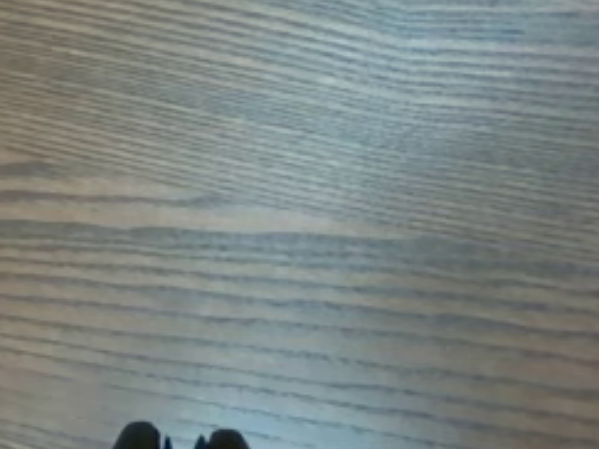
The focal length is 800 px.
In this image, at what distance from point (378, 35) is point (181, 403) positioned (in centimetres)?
16.3

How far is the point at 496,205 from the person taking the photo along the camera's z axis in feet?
0.984

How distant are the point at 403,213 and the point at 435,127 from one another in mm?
34

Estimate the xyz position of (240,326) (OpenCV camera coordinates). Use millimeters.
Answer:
(-24, 40, 317)

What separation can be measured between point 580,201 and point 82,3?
202mm

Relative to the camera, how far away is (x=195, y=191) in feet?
1.026

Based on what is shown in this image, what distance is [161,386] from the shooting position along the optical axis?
0.324m

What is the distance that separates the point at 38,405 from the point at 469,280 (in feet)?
0.600

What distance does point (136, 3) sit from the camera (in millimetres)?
306

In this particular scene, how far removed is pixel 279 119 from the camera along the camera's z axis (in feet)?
1.002

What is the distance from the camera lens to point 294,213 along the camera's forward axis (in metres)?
0.309

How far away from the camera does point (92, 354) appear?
0.326 metres

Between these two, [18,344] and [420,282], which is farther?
[18,344]

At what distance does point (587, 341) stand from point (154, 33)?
0.197m

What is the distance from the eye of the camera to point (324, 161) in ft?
1.002

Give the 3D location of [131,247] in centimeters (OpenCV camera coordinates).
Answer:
(-6.8, 0.9, 31.8)

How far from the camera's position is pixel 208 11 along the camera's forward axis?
304 mm

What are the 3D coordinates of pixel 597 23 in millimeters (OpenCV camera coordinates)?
(103, -70, 289)

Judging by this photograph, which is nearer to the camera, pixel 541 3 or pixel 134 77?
pixel 541 3

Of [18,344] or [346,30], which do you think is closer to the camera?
[346,30]

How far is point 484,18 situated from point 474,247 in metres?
0.083
